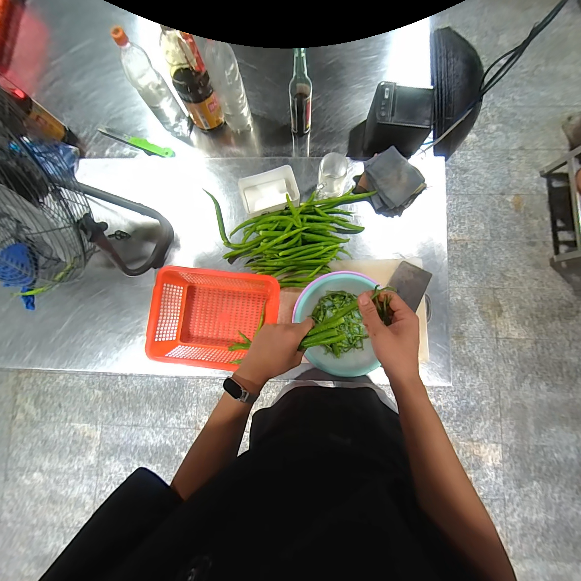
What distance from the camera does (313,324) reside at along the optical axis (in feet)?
1.484

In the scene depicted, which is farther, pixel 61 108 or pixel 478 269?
pixel 478 269

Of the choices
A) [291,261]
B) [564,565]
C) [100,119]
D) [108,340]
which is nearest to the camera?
[291,261]

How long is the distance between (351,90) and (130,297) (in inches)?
40.29

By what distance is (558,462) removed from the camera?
4.549 ft

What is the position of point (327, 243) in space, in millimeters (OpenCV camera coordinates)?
(105, -133, 695)

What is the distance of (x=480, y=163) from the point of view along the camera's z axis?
63.29 inches

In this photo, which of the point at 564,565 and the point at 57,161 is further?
the point at 564,565

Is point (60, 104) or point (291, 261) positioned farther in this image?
point (60, 104)

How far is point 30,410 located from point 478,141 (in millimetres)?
3378

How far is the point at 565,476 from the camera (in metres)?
1.380

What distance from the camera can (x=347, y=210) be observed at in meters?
0.775

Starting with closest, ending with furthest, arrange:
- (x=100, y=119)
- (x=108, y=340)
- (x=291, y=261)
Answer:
(x=291, y=261)
(x=108, y=340)
(x=100, y=119)

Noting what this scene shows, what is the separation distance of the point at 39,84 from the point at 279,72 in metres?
0.954

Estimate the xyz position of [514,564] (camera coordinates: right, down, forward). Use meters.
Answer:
(1.236, 1.510, 1.350)

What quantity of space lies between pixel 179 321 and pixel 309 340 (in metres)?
0.493

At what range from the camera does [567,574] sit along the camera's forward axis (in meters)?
1.350

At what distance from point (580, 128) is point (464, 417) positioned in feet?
6.229

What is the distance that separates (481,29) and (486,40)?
13.7 centimetres

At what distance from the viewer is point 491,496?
139.0 cm

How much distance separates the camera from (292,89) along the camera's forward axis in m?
0.691

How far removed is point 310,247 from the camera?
27.49 inches

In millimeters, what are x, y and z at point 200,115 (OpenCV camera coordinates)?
(-294, -568, 795)
